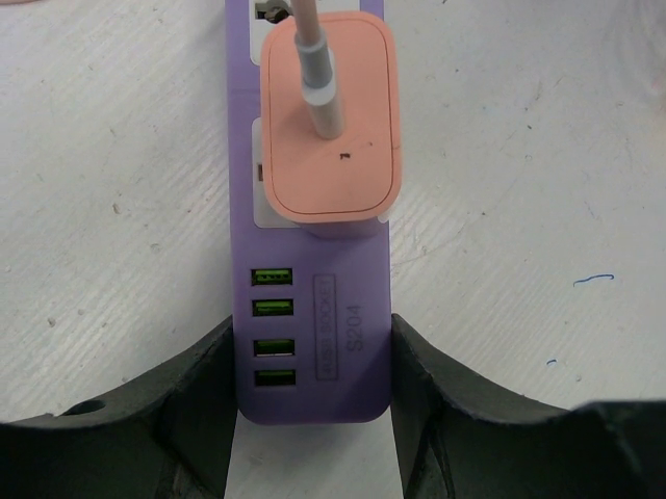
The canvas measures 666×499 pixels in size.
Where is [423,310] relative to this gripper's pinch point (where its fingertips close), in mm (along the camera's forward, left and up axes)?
(21, -43, 0)

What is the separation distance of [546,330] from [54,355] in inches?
7.78

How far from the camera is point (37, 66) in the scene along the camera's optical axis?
13.4cm

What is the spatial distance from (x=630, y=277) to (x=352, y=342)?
157mm

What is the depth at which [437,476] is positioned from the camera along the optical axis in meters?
0.077

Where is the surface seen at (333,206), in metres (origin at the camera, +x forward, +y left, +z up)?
(0.078, 0.001, 0.009)

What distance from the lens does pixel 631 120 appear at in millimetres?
195

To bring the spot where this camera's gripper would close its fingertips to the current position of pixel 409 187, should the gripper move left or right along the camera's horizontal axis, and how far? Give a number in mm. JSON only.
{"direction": "right", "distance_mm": 37}

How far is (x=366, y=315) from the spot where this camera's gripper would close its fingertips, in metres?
0.031

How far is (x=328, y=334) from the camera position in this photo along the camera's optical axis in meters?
0.121

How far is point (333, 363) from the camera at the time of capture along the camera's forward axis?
122 mm

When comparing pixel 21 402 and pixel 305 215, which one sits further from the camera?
pixel 21 402

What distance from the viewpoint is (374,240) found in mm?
121

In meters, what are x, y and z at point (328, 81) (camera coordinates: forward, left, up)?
(0.066, 0.002, 0.028)

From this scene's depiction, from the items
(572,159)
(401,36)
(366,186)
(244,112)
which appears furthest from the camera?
(572,159)

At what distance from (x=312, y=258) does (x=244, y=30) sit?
7.0 cm

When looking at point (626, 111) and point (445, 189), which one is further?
point (626, 111)

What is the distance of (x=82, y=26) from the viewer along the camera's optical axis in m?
0.137

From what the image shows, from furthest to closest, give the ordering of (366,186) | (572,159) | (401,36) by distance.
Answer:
(572,159)
(401,36)
(366,186)

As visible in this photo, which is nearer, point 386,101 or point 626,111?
point 386,101

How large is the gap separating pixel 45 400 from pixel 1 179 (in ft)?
0.247

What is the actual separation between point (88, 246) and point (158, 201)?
0.091 ft

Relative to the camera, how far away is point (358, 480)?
16.3 centimetres

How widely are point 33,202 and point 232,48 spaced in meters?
0.085

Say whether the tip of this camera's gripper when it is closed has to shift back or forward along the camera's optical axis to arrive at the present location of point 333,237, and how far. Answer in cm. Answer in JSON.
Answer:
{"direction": "back", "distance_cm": 3.2}

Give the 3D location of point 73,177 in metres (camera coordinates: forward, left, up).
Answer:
(0.137, 0.091, 0.026)

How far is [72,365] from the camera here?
13.7 cm
